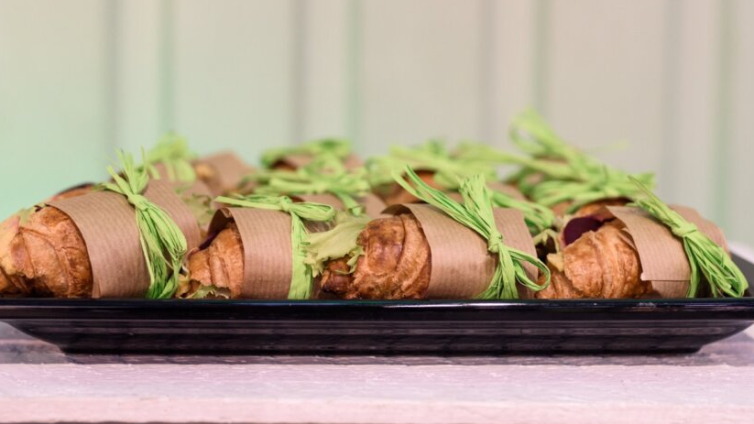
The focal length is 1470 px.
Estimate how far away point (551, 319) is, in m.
0.603
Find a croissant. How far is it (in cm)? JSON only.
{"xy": [42, 252], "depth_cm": 61.0}
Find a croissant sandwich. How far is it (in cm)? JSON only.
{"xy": [95, 240], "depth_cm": 61.3}
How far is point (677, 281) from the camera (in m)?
0.627
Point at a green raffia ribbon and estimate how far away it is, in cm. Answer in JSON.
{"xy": [486, 229], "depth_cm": 63.1}
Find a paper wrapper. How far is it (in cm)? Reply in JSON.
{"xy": [465, 250], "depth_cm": 62.2}
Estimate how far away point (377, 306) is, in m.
0.602
